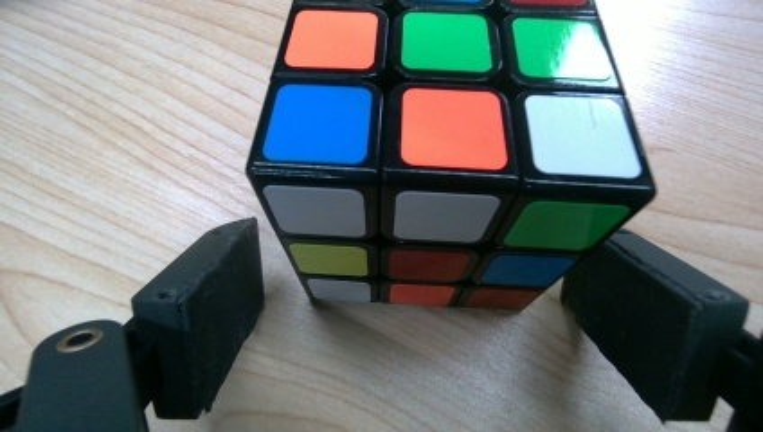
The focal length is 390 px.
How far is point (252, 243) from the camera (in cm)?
8.6
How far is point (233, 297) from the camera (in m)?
0.08
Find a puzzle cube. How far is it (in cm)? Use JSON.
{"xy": [445, 153], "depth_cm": 4.9}
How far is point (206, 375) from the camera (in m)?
0.07
